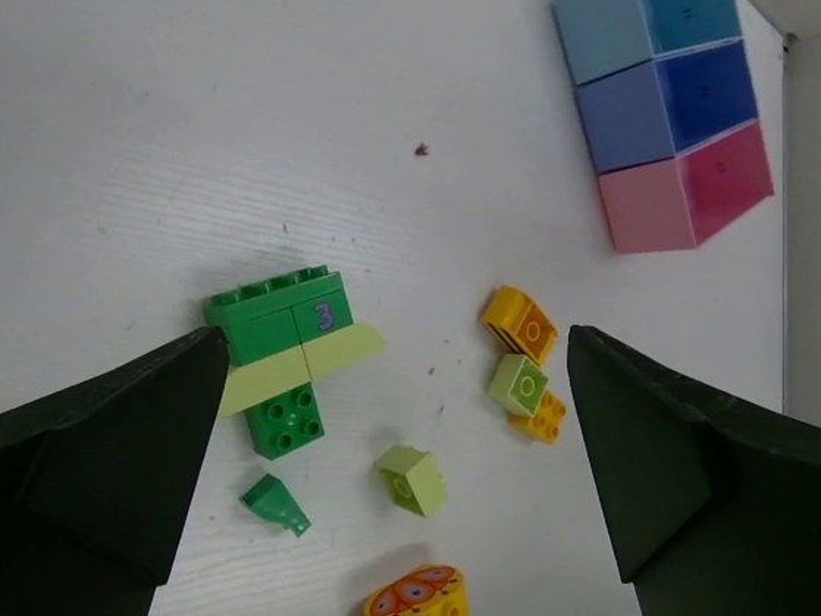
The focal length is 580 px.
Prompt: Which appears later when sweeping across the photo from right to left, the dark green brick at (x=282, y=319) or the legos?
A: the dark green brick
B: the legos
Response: A: the dark green brick

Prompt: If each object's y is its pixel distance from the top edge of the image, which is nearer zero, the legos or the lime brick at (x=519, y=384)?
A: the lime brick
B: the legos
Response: A: the lime brick

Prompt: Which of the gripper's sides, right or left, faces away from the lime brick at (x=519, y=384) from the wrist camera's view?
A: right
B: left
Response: B: left

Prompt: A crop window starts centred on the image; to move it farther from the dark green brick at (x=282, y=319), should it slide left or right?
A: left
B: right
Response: B: right

